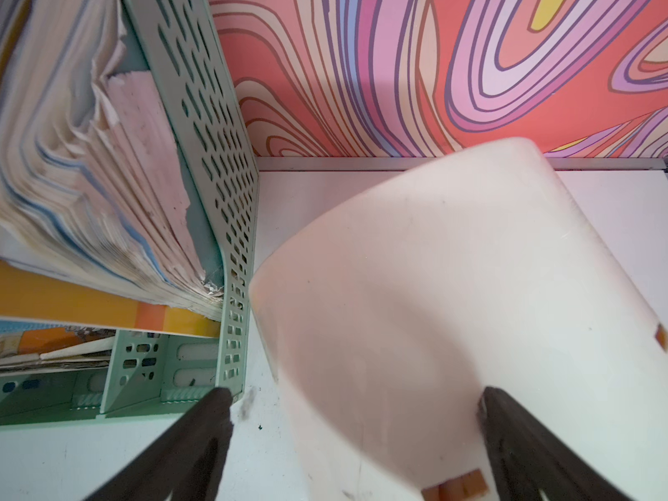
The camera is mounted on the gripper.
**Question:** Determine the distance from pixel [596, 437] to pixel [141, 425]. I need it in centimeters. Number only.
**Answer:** 36.9

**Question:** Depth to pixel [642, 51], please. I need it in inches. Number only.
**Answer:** 11.7

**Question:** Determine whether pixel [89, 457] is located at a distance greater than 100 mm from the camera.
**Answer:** Yes

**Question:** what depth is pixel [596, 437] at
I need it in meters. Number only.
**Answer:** 0.092

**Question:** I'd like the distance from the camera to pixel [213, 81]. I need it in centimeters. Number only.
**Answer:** 21.6

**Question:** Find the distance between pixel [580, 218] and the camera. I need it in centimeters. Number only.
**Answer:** 12.8

